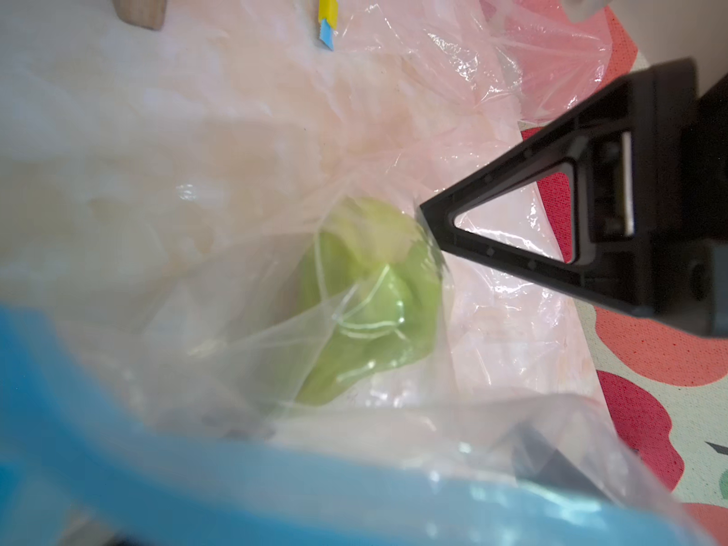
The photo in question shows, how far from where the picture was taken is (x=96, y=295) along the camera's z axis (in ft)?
0.35

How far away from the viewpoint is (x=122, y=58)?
0.12 m

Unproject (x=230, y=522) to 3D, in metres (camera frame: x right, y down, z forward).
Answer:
(-0.035, 0.062, 0.085)

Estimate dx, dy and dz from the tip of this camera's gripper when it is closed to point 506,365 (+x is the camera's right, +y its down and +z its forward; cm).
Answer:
(11.1, 2.3, 14.9)

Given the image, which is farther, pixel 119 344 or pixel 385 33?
pixel 385 33

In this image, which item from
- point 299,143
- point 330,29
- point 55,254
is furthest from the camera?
point 330,29

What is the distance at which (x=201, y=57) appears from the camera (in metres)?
0.14

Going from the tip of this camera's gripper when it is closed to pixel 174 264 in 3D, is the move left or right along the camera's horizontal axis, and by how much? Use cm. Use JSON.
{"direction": "left", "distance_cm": 7.8}

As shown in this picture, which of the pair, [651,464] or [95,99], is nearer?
[95,99]

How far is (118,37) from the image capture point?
12.3 cm

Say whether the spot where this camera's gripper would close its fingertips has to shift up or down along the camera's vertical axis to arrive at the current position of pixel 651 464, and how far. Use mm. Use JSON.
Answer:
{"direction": "down", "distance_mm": 202}

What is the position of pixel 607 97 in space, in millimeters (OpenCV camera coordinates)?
(65, -44, 76)

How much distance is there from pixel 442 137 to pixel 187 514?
25.6 cm

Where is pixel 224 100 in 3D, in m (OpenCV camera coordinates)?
(-0.063, -0.074, 0.143)

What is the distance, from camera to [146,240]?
0.12m

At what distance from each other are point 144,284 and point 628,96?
157 mm

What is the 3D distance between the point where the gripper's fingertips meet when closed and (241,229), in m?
0.10

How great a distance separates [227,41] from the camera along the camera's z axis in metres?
0.15

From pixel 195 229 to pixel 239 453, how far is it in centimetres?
8.0

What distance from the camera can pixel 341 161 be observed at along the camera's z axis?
0.584 feet

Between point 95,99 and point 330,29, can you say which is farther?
point 330,29

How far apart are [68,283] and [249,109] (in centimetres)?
9.7

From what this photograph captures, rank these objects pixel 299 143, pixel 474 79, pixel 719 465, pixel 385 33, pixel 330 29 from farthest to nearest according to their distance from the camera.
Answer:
1. pixel 719 465
2. pixel 474 79
3. pixel 385 33
4. pixel 330 29
5. pixel 299 143

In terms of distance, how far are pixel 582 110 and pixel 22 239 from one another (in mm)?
167

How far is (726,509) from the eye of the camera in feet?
1.15

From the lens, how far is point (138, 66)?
125 mm
